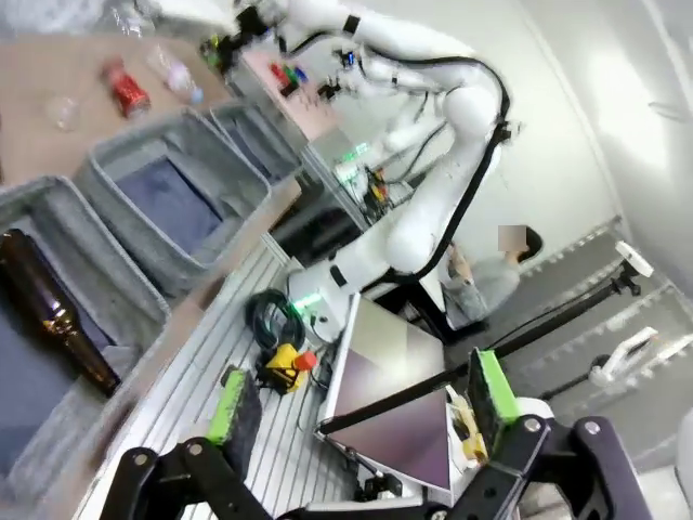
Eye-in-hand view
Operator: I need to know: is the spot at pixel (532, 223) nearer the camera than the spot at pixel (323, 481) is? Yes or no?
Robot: No.
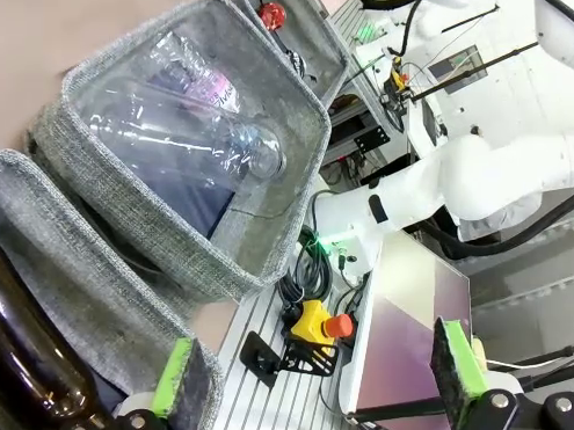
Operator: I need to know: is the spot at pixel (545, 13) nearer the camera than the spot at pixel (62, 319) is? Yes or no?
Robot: No.
